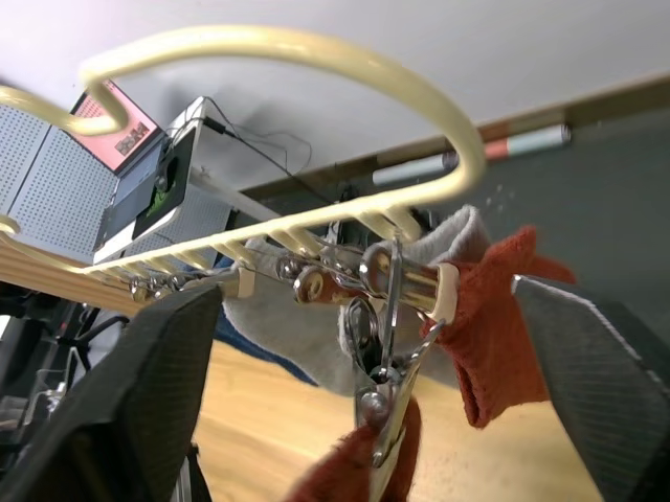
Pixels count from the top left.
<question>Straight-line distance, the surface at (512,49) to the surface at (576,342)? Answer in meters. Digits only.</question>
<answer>1.023</answer>
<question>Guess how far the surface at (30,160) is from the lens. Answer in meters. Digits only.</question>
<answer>1.453</answer>
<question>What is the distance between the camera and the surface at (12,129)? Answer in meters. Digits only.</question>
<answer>1.410</answer>
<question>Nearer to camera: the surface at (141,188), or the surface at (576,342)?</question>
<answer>surface at (576,342)</answer>
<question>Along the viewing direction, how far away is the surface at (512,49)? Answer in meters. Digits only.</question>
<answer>0.918</answer>
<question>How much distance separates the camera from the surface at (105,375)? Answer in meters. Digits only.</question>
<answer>0.063</answer>
